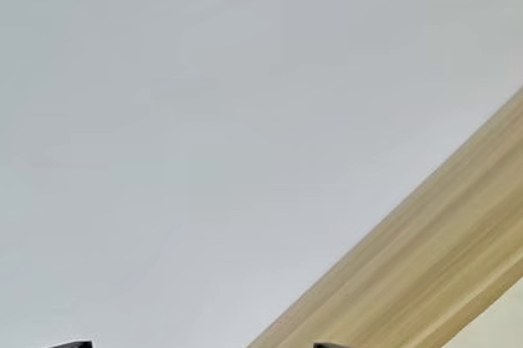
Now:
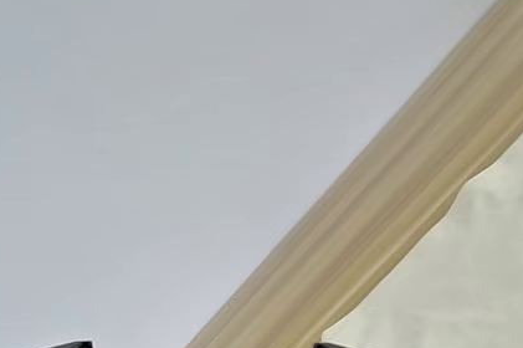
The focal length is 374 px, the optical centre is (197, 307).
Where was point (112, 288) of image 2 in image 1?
[165, 299]
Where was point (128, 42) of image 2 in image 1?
[201, 58]
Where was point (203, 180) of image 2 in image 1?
[265, 196]
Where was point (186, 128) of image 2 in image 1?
[253, 144]
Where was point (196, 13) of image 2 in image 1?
[273, 28]
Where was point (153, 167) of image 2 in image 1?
[216, 181]
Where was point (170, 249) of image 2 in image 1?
[226, 263]
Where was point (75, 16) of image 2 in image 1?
[151, 32]
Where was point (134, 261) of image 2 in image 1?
[189, 274]
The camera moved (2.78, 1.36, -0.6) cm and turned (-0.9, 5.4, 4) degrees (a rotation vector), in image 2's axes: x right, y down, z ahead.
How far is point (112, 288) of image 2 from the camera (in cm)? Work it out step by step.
Match in image 1: (165, 299)
Lens distortion: small
With the camera's turn undone = (165, 299) rotated by (0.9, -5.4, -4) degrees = (128, 297)
Disparity in x = 128 - 112 = 16 px
Pixels from centre = 128 - 197 = -69 px
Depth = (focal length * move right - pixels from centre * move ahead) / disparity = (374 * 2.78 - (-69) * (-0.6)) / 16 = (1039.72 - 41.4) / 16 = 998.32 / 16 = 62.4 cm
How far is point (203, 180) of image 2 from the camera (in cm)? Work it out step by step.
Match in image 1: (265, 196)
Lens distortion: small
With the camera's turn undone = (265, 196) rotated by (0.9, -5.4, -4) degrees = (221, 188)
Disparity in x = 221 - 203 = 18 px
Pixels from centre = 221 - 197 = 24 px
Depth = (focal length * move right - pixels from centre * move ahead) / disparity = (374 * 2.78 - 24 * (-0.6)) / 18 = (1039.72 - (-14.4)) / 18 = 1054.12 / 18 = 58.6 cm
